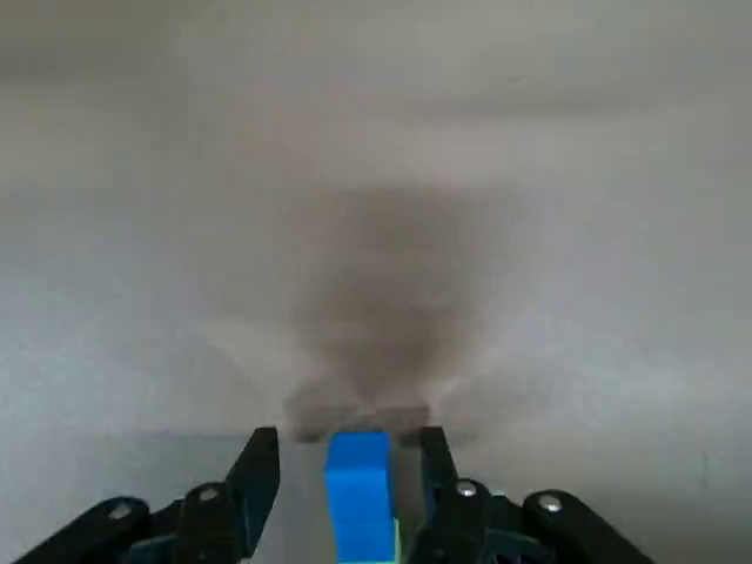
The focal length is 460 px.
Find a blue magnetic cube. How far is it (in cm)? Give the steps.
Location: (358, 488)
Edges: (326, 482), (388, 478)
Apparent span = sqrt((388 - 326)**2 + (482 - 478)**2) = 62 px
True span ~ 1.8 cm
Depth = focal length * true span / apparent span = 460 * 1.8 / 62 = 13.4 cm
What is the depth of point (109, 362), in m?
0.154
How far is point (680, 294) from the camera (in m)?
0.142
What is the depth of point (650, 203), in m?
0.134
